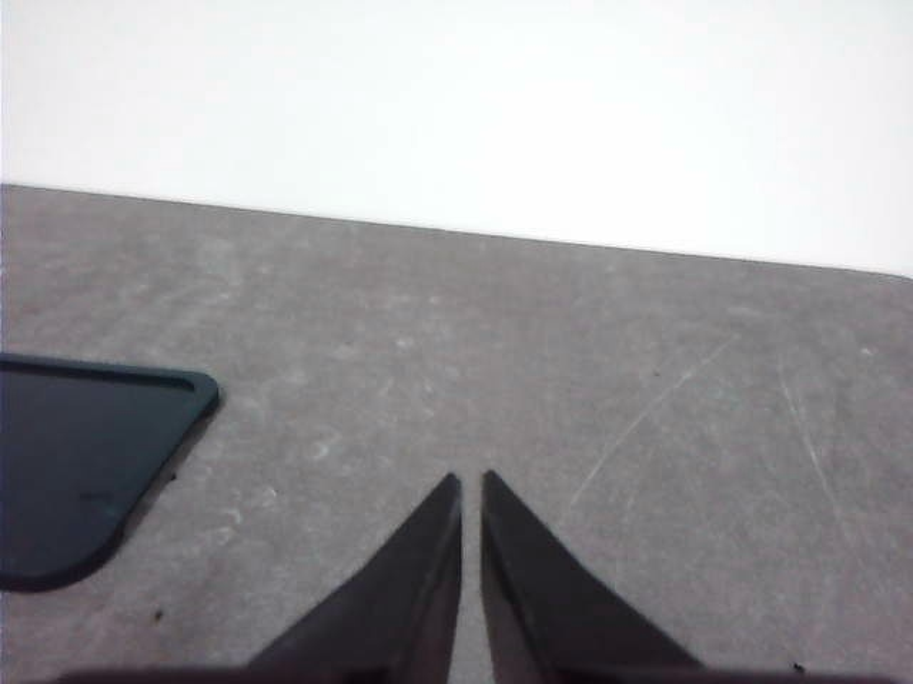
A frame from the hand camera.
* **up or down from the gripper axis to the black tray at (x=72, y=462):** down
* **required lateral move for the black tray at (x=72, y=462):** left
